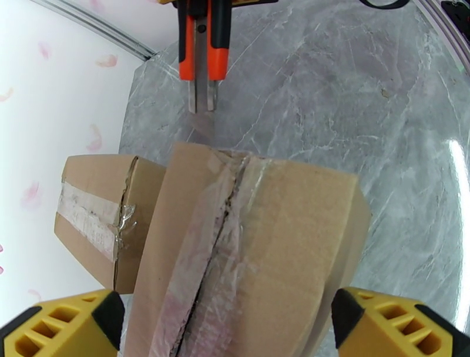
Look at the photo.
Identify whether the box located at (x=110, y=191) is left or right of the gripper in the image.
Left.
Ignoring left-right and up-down, how far ahead of the fingers along the gripper's pointing direction is the box located at (x=110, y=191), in mm?
137 mm.
